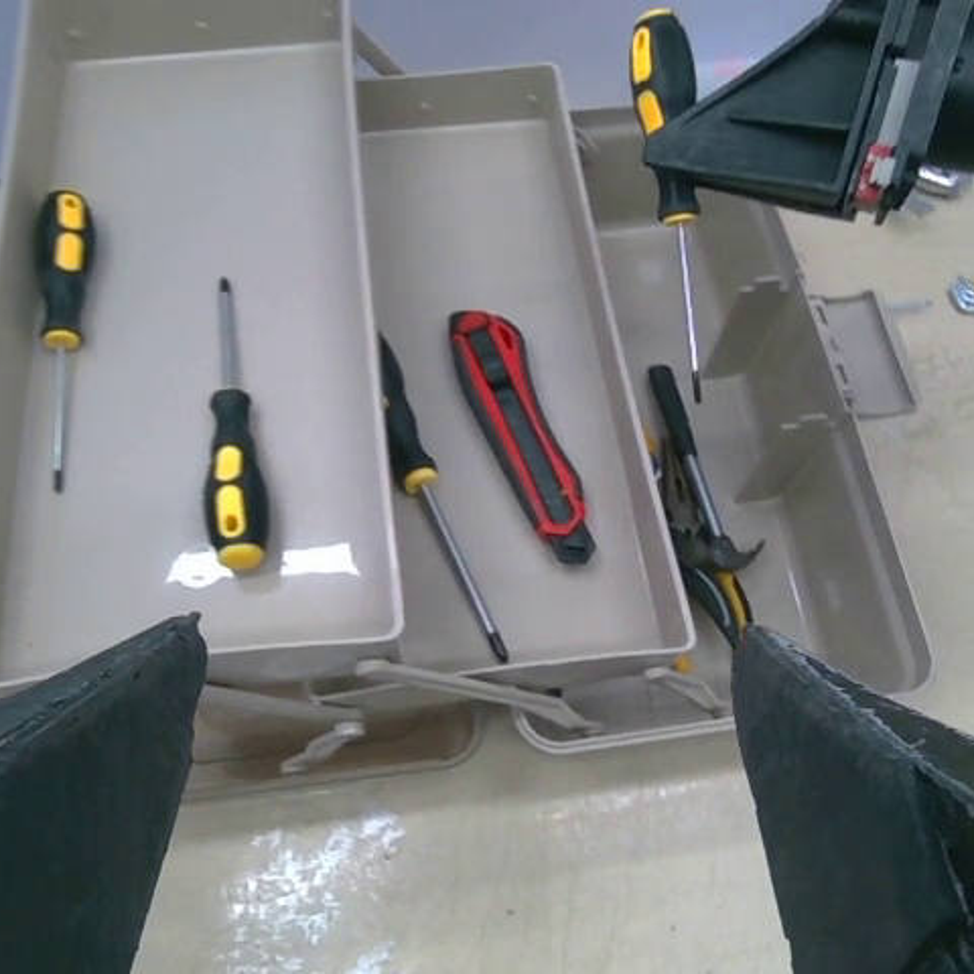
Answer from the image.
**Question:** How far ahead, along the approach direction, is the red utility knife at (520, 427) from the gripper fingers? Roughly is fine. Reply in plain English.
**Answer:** The remaining forward travel before the fingers are even with the red utility knife at (520, 427) is 0.25 meters.

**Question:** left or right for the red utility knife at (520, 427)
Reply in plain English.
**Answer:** Relative to the gripper, the red utility knife at (520, 427) is on the right.

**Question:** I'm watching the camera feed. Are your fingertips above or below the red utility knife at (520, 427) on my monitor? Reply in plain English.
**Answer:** In the image, the fingertips are below the red utility knife at (520, 427).

